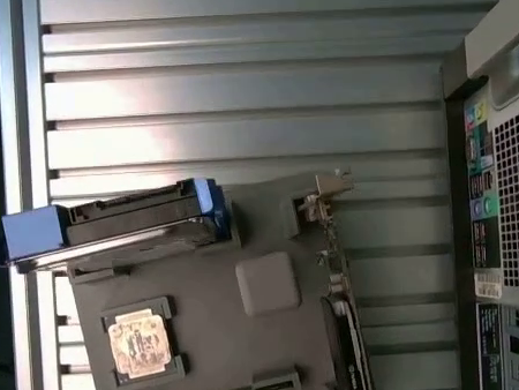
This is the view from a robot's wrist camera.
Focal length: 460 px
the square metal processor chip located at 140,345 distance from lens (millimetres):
348
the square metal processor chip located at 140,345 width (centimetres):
4.2
